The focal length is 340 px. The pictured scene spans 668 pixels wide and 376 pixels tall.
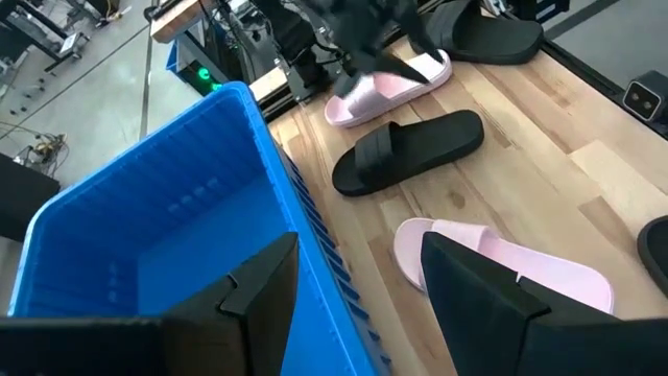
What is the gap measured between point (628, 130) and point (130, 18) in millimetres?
5802

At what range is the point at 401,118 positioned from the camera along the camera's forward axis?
2.033ft

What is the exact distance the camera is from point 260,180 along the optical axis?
2.247 ft

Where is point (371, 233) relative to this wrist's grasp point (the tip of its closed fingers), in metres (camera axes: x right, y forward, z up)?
(0.045, 0.427, -0.048)

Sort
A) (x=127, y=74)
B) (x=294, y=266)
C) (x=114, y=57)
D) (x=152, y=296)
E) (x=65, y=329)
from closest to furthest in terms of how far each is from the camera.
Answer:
(x=65, y=329)
(x=294, y=266)
(x=152, y=296)
(x=127, y=74)
(x=114, y=57)

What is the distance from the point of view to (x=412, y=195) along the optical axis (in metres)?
0.536

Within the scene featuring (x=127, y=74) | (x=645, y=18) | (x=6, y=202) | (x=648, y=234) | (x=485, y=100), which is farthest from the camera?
(x=127, y=74)

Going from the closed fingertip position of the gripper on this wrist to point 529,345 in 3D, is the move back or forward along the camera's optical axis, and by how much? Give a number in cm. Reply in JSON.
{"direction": "back", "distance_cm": 5.1}

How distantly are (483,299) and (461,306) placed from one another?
11 mm

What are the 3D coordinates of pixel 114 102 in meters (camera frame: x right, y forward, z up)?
(-2.329, 3.509, 0.923)

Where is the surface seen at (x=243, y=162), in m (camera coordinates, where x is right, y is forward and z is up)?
(-0.178, 0.649, 0.055)

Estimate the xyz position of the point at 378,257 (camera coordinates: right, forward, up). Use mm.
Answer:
(63, 511, -100)

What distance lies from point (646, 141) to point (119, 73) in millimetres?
4645

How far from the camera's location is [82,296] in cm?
54.3

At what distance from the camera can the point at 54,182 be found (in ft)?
10.209

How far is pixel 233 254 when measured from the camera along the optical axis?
62.0 centimetres

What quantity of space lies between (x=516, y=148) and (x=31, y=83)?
20.704 ft

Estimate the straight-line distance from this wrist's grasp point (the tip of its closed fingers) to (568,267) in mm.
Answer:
368

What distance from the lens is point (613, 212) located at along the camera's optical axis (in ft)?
1.330

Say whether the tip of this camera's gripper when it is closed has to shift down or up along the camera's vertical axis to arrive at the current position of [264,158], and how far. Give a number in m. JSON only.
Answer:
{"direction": "up", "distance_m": 0.061}

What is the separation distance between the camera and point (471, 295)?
76mm

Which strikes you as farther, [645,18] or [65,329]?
[645,18]

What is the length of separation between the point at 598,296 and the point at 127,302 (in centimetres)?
71.4

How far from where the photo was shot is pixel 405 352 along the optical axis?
16.99 inches

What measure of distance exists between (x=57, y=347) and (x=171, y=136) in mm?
589

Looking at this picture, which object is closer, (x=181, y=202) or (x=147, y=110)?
(x=181, y=202)

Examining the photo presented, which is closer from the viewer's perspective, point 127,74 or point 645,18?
point 645,18
